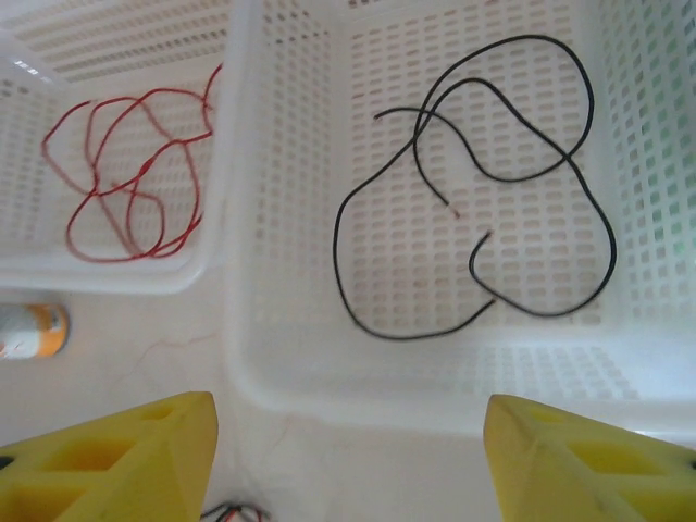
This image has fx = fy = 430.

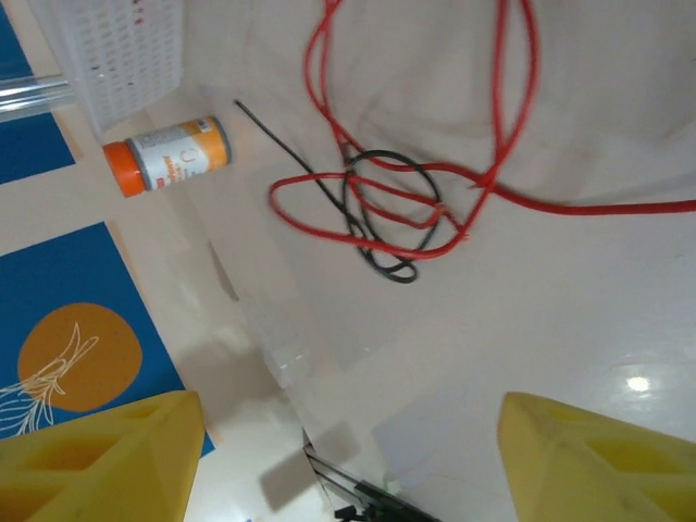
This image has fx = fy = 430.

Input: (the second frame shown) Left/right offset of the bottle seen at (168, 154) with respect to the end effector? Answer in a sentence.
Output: The lateral move that lines the hand up with the bottle seen at (168, 154) is 0.171 m to the left.
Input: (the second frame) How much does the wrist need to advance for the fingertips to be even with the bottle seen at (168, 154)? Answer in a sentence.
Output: The fingertips would come level with the bottle seen at (168, 154) after a forward move of 0.331 m.
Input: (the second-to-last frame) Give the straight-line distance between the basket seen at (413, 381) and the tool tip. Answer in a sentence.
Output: Measured from the fingertips, the basket seen at (413, 381) is 0.153 m away.
